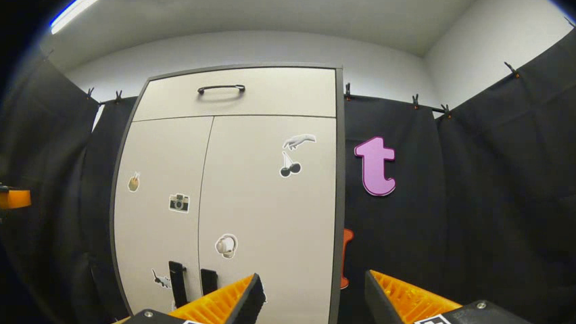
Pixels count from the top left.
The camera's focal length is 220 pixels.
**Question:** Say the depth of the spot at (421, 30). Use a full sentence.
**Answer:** From the lens, the spot at (421, 30) is about 1.429m away.

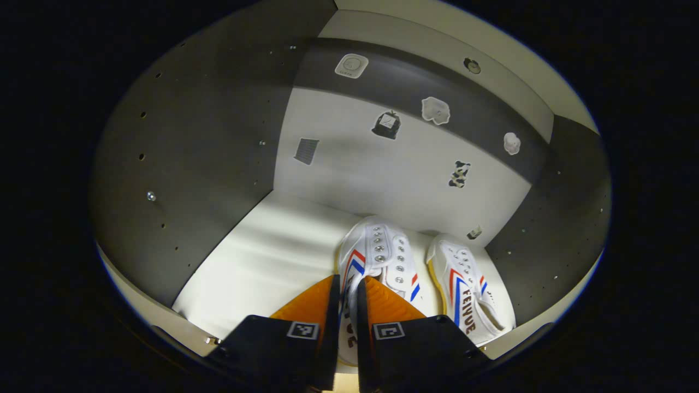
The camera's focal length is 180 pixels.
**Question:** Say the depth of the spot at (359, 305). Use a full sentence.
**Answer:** From the lens, the spot at (359, 305) is about 0.091m away.

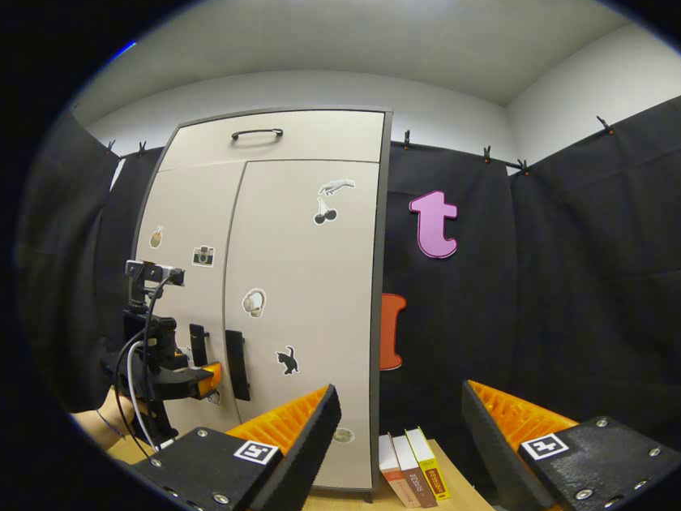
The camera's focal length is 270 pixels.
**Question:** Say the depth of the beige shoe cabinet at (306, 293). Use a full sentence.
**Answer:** From the lens, the beige shoe cabinet at (306, 293) is about 0.403m away.

